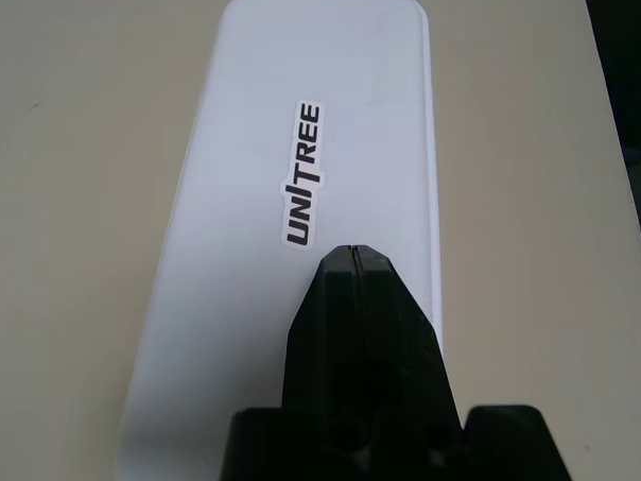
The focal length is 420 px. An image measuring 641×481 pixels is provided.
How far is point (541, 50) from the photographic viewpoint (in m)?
0.198

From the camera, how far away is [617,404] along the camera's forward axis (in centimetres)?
13.3

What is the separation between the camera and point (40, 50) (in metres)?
0.198

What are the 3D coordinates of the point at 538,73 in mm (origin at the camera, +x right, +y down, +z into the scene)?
(100, -77, 192)

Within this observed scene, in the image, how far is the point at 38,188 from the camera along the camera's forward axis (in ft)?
0.547

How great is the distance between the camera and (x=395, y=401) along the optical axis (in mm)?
72

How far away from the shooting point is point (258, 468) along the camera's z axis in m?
0.058

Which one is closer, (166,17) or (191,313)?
(191,313)

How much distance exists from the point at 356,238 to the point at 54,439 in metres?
0.114

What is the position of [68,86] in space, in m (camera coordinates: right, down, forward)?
(-0.114, -0.070, 0.189)

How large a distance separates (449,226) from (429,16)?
0.382 ft

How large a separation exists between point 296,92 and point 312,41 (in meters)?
0.025

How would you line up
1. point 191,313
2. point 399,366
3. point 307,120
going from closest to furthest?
point 399,366 → point 191,313 → point 307,120

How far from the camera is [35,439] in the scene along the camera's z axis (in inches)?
5.11

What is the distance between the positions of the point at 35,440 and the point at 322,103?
0.147m

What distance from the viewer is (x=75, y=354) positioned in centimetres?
14.0

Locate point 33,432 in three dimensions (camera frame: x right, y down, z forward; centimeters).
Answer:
(-9.1, 6.1, 13.1)

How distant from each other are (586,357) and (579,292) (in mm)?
23

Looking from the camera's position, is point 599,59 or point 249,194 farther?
point 599,59

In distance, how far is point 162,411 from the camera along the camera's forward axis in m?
0.114

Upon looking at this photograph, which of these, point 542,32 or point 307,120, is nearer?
point 307,120

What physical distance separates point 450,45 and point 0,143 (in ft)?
0.675

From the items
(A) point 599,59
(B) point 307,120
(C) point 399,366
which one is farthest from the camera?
(A) point 599,59
